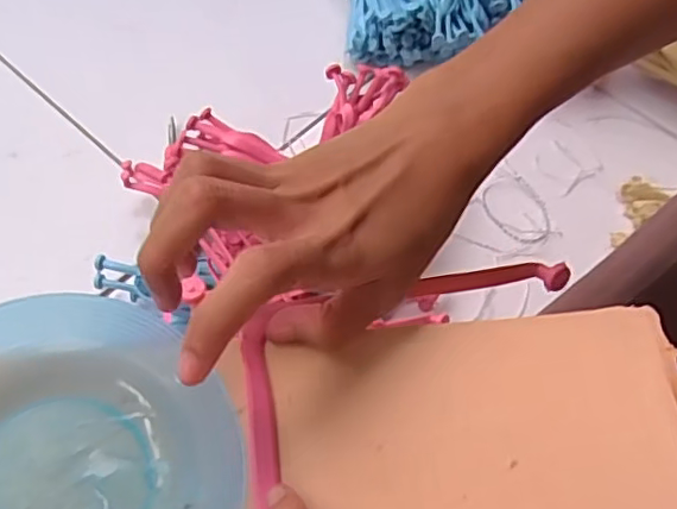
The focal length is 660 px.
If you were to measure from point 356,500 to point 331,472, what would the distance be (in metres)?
0.013

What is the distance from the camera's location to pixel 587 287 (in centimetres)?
36.7

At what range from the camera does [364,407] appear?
253mm

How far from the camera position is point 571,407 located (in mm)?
261

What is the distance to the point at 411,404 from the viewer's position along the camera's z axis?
256 millimetres

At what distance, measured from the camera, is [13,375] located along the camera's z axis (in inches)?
9.08

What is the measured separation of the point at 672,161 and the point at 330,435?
21.04 inches

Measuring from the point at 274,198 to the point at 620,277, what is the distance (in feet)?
0.648

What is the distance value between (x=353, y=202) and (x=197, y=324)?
78 mm

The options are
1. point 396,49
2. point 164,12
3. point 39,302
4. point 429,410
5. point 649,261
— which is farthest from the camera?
point 164,12

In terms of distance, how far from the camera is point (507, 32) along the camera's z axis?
0.290 metres

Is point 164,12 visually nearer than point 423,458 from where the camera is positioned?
No

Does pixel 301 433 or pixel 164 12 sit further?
pixel 164 12

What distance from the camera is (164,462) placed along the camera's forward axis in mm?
230

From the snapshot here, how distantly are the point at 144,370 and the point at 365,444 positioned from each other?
8.7 cm

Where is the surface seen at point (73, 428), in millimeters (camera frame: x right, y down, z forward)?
(-98, 65, 231)

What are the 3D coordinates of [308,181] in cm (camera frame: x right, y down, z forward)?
(-1.2, -2.7, 24.8)

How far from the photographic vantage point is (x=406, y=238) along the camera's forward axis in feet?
0.815

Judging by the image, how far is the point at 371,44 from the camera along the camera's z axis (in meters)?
0.640

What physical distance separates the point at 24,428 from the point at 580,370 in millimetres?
211

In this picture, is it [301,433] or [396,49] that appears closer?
[301,433]

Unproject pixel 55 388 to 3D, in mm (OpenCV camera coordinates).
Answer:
(-107, 51, 236)

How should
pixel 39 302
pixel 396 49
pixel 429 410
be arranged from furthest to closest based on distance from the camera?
1. pixel 396 49
2. pixel 429 410
3. pixel 39 302
